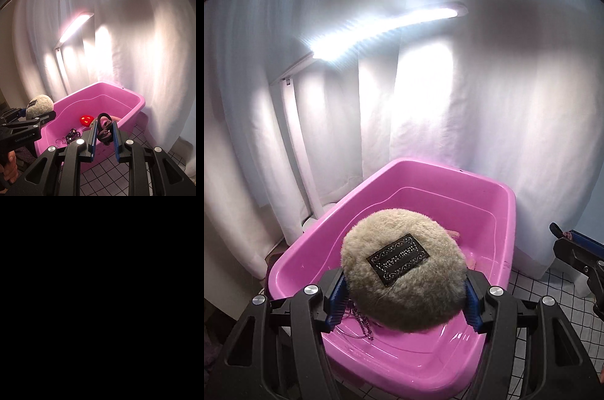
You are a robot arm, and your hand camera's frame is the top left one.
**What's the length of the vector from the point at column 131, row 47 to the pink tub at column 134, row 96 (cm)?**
approx. 17.3 cm

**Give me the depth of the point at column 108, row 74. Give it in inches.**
approx. 14.8 in

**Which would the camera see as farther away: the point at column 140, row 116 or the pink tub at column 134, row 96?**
the point at column 140, row 116

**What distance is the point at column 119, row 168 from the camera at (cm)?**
approx. 25.7 cm

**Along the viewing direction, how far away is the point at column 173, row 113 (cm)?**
approx. 15.5 cm

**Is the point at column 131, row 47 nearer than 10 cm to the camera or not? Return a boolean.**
false

